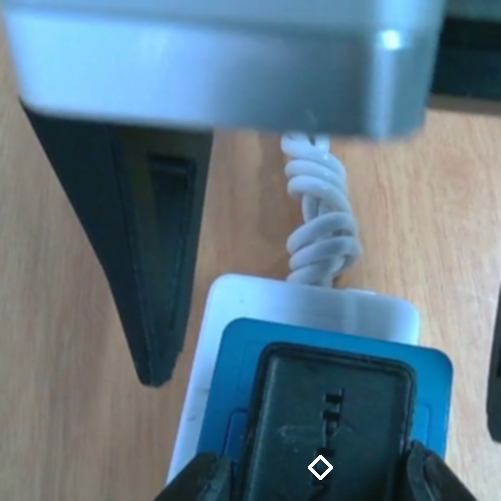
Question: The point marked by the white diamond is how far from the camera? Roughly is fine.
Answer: About 9 centimetres.

